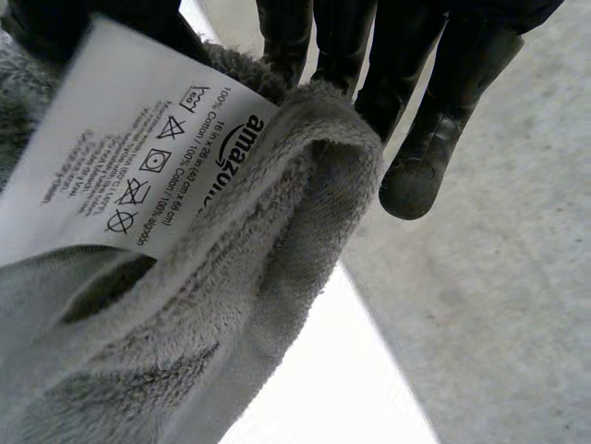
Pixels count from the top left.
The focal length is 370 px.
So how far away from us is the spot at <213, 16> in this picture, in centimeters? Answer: 87.4 cm
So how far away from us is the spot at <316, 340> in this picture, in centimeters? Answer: 57.7 cm
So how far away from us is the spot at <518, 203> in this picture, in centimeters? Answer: 57.7 cm
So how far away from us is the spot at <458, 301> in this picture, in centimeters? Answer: 63.9 cm
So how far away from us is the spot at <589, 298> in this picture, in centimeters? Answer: 53.9 cm
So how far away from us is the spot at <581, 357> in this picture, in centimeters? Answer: 55.2 cm
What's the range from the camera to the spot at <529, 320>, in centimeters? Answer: 58.4 cm
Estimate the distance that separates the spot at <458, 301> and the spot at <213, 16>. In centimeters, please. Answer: 83.2 cm
